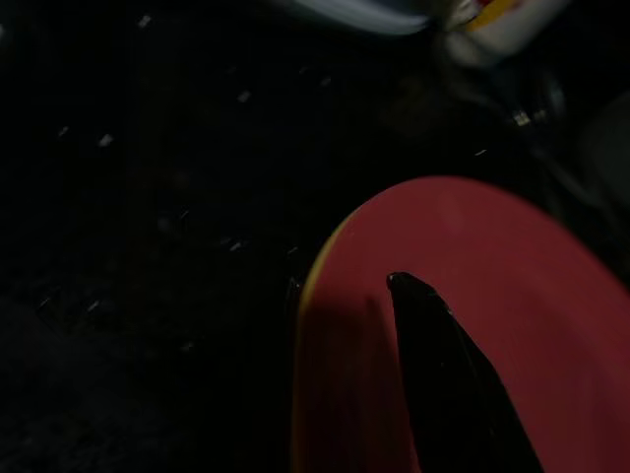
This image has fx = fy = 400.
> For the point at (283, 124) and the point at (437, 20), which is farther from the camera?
point at (437, 20)
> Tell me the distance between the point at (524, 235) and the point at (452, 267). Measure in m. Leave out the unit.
0.056
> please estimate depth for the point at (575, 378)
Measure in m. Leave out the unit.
0.182
